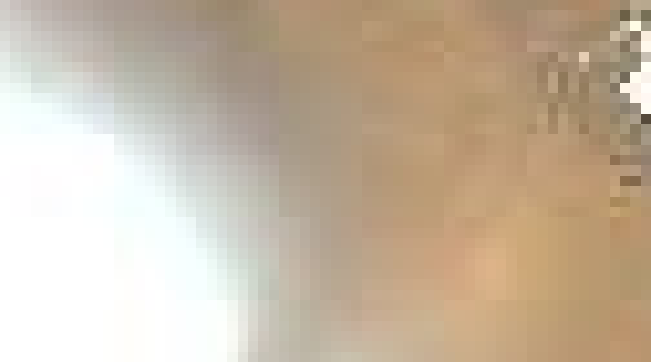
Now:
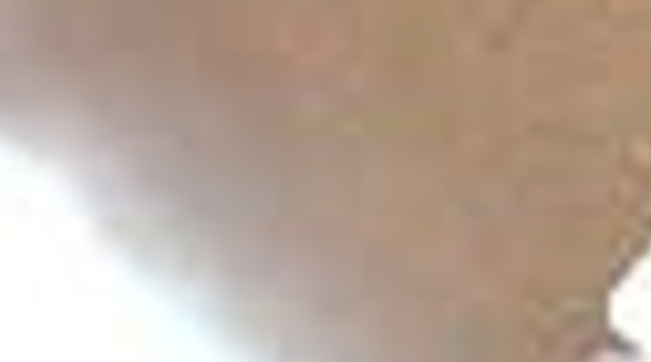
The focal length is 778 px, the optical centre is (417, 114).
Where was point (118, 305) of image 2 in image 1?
[86, 275]
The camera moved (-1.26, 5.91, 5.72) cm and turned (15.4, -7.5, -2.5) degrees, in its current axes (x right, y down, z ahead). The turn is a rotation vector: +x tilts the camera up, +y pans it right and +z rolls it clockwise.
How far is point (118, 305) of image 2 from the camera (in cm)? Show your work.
Match in image 1: (86, 275)
Lens distortion: too large to triangulate
Depth ~ 13.8 cm
